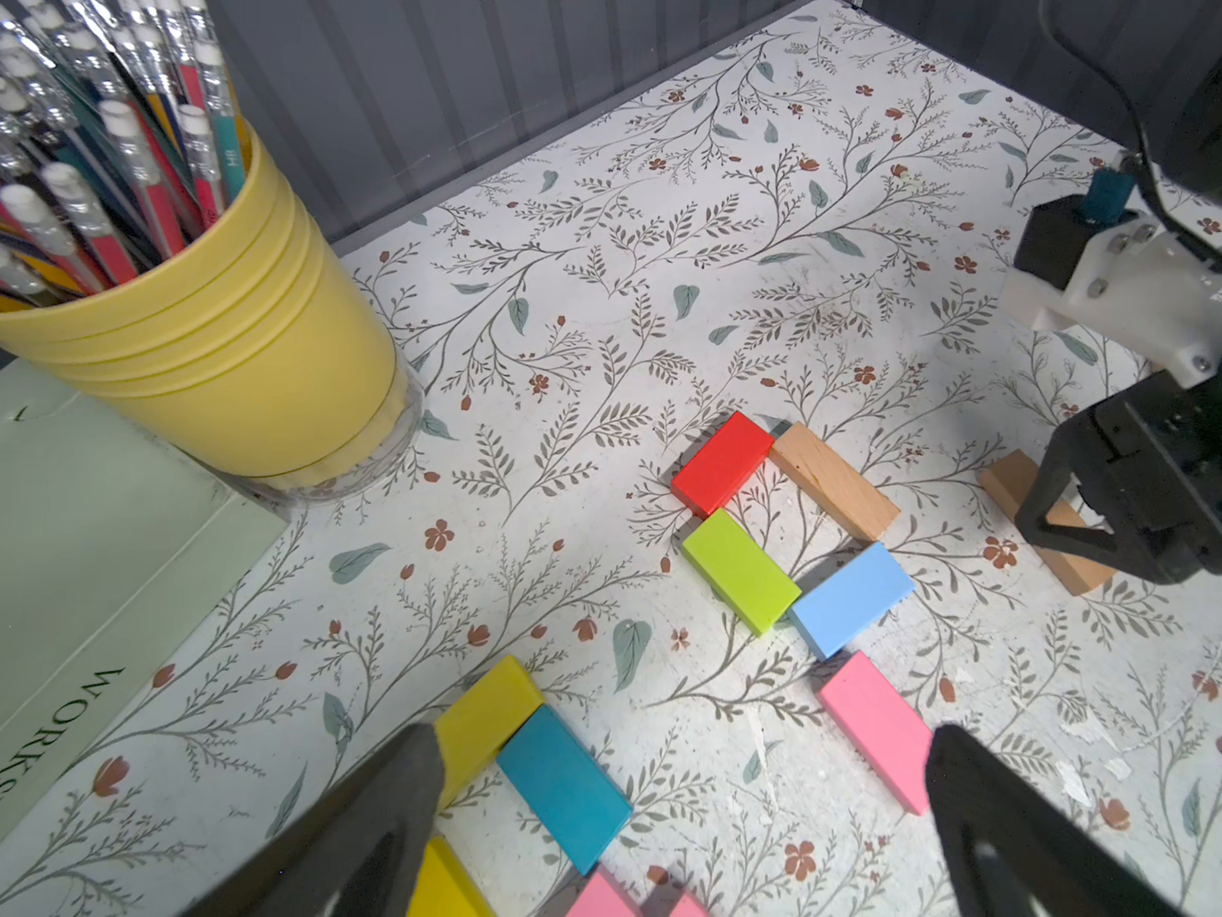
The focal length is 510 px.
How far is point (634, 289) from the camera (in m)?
0.37
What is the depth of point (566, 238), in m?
0.40
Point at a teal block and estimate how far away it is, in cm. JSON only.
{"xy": [564, 785], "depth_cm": 22.7}
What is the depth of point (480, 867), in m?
0.23
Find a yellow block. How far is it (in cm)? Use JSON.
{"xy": [488, 720], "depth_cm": 23.9}
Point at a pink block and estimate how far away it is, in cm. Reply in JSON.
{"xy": [877, 731], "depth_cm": 23.4}
